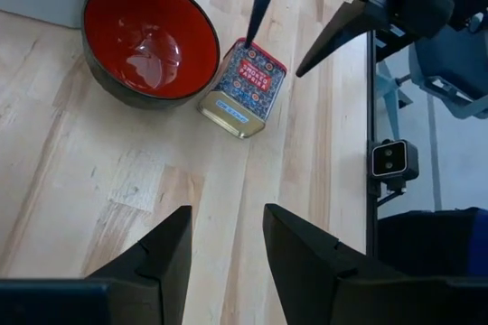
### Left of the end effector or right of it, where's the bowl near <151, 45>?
left

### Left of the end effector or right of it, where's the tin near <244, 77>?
right

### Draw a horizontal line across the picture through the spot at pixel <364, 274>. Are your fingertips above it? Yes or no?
yes

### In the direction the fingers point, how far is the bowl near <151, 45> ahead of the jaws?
~19.5 cm

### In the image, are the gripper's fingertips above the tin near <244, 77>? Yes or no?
no

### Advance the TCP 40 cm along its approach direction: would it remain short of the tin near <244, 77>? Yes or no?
no

